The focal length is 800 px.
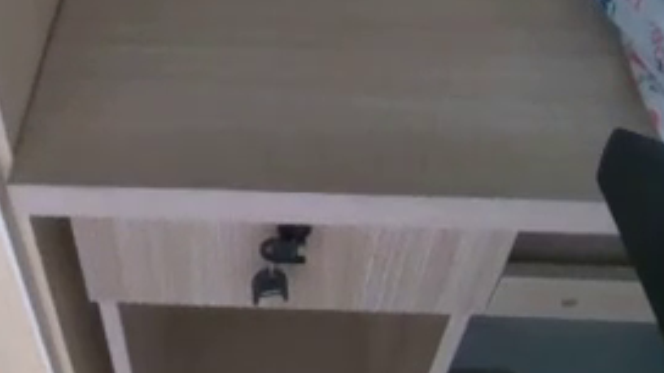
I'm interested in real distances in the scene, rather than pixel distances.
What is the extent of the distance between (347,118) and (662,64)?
0.196 meters

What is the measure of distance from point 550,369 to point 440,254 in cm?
72.2

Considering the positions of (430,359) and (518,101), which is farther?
(430,359)

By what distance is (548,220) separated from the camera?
19.62 inches

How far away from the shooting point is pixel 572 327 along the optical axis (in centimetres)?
123.9

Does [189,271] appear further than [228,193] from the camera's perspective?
Yes

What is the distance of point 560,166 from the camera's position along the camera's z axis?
1.676 ft

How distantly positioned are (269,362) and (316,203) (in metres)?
0.600

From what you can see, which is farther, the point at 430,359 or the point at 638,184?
the point at 430,359

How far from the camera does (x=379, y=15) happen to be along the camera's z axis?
59.2 cm

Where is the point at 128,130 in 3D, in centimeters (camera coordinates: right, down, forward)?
(-12.9, -3.5, 49.2)

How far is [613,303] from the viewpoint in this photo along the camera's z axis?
60.1 centimetres

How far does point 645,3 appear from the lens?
1.720 feet

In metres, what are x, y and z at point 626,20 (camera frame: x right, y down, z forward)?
(0.190, -0.108, 0.552)

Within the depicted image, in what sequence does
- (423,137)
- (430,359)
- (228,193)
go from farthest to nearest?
(430,359) → (423,137) → (228,193)

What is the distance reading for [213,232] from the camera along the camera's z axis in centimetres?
50.5

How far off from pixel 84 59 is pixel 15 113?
82mm

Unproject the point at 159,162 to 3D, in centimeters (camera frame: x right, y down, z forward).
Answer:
(-10.5, -1.4, 47.6)

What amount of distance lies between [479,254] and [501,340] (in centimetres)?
69.9

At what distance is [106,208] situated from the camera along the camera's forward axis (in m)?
0.467

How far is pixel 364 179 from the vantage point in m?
0.485

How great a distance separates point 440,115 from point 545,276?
0.141 meters

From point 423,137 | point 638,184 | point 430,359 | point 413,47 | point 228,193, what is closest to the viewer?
point 638,184
